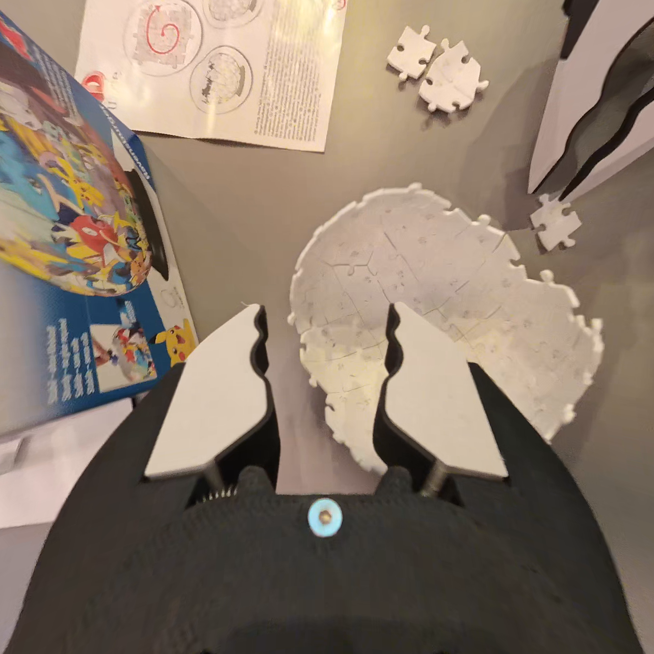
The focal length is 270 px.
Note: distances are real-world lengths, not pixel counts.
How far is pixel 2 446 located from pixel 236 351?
26.8cm

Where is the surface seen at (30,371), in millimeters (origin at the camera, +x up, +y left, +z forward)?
(-16, 106, 98)

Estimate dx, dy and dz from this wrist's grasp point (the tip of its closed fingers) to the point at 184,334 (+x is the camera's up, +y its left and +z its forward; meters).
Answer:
(-0.016, 0.101, 0.052)

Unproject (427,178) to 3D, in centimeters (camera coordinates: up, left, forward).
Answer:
(10.8, -7.3, 19.9)

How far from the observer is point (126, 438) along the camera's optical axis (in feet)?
0.218

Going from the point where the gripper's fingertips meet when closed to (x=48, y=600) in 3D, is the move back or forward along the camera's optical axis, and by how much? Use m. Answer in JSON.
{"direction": "back", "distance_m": 0.100}

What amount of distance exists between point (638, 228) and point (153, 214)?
340 mm

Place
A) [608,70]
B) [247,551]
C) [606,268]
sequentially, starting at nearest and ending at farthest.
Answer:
1. [247,551]
2. [608,70]
3. [606,268]

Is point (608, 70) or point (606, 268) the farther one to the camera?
point (606, 268)

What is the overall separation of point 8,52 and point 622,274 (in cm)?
36.5

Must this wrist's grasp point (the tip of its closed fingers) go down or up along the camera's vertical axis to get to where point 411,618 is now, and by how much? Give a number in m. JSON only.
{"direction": "down", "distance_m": 0.051}

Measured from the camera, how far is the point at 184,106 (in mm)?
213

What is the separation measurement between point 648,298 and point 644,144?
10.6cm

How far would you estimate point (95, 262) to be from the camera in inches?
5.49

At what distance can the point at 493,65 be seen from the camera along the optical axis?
0.195 metres

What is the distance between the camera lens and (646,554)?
18.5 cm

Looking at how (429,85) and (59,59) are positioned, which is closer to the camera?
(429,85)

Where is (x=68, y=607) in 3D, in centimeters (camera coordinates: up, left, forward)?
(-4.3, 4.0, 4.2)

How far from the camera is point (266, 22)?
0.207 m

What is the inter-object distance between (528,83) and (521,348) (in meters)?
0.199

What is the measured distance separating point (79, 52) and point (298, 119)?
189 millimetres

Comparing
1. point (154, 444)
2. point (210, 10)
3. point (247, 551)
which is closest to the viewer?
point (247, 551)

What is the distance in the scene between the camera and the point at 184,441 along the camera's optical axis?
66mm

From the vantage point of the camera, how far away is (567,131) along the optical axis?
0.476 feet

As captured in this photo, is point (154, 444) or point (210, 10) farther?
point (210, 10)

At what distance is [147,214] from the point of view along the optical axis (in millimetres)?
195

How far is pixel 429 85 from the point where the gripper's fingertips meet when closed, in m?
0.184
